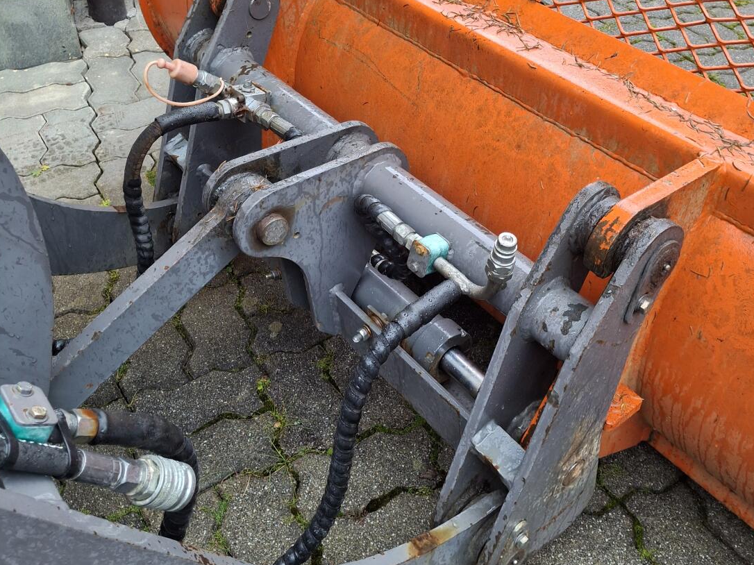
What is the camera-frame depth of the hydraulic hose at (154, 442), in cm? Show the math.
Opposite edges: (97, 410), (188, 528)
Real size across the view ≈ 13.0 cm
Size in the image = √((188 − 97)² + (528 − 410)²) = 149 px
Focal length ≈ 800 px
Depth = focal length × real size / size in the image = 800 × 13.0 / 149 = 69.8 cm
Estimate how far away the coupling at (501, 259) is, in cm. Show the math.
Opposite edges: (508, 232), (494, 286)
Real size across the view ≈ 5.6 cm
Size in the image = √((508 − 494)² + (286 − 232)²) = 56 px
Depth = focal length × real size / size in the image = 800 × 5.6 / 56 = 80.0 cm
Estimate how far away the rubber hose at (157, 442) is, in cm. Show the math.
Opposite edges: (97, 410), (187, 529)
Real size across the view ≈ 13.0 cm
Size in the image = √((187 − 97)² + (529 − 410)²) = 149 px
Depth = focal length × real size / size in the image = 800 × 13.0 / 149 = 69.8 cm
